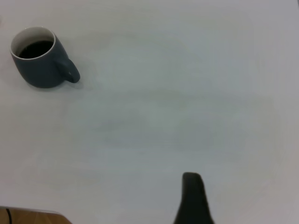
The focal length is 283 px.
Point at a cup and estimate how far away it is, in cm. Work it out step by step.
Pixel: (39, 63)
Edge pixels: (20, 74), (63, 47)
Span in pixels = sqrt((63 - 20)^2 + (74 - 47)^2) = 51 px
True span ≈ 9.5 cm
Distance from the camera = focal length * true span / span in pixels = 283 * 9.5 / 51 = 52.7 cm
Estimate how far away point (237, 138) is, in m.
0.53
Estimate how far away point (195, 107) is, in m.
0.56
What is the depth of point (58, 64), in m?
0.52
